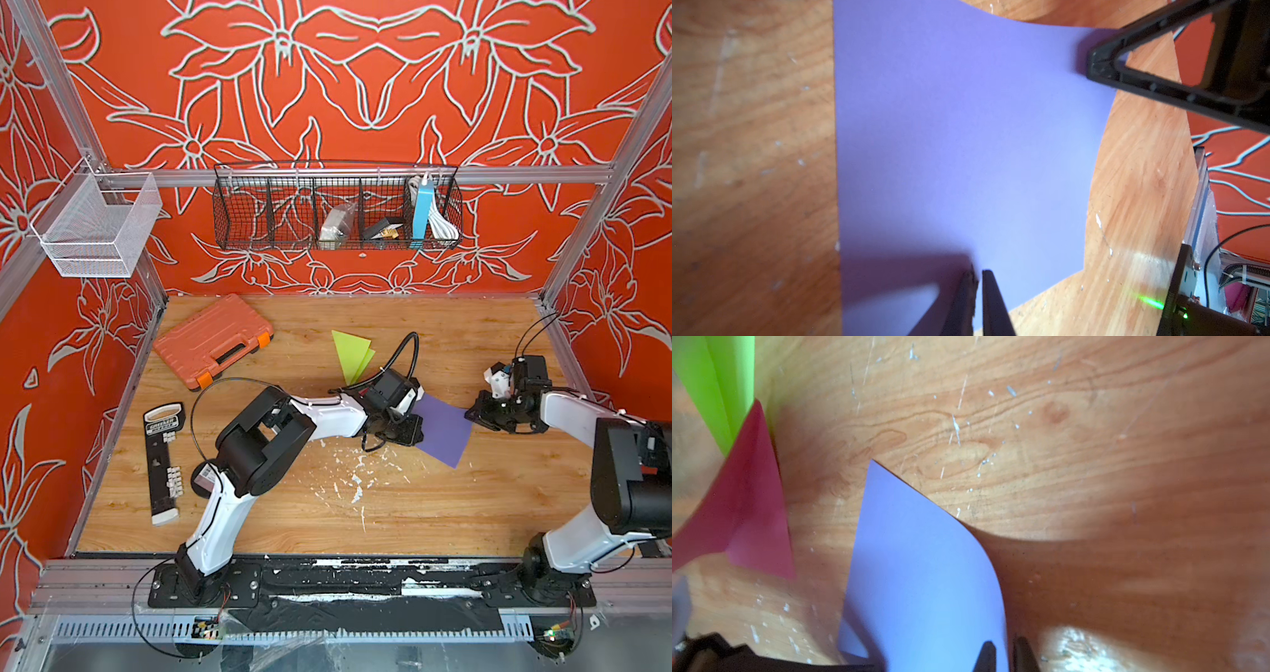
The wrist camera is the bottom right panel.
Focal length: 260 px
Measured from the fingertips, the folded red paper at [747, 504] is 298 millimeters away.
